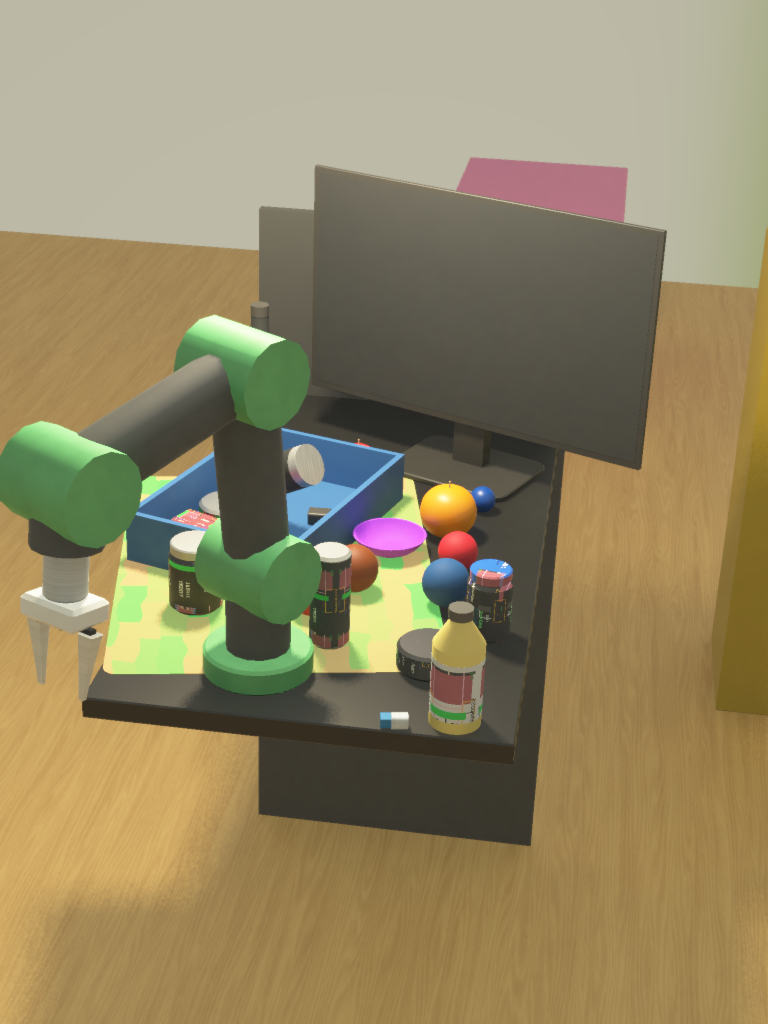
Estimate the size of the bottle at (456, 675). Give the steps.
Physical span ≈ 16.4 cm
Endpoints: (453, 734), (461, 601)
Span in pixels = √((461 − 453)² + (734 − 601)²) = 133 px
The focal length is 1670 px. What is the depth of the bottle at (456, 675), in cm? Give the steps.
Depth = focal length × physical span ÷ span in pixels = 1670 × 16.4 ÷ 133 = 205.9 cm
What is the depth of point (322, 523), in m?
2.340
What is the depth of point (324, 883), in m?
3.198
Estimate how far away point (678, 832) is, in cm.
338.3
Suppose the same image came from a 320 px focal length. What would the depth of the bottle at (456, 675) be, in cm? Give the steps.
Depth = focal length × physical span ÷ span in pixels = 320 × 16.4 ÷ 133 = 39.5 cm
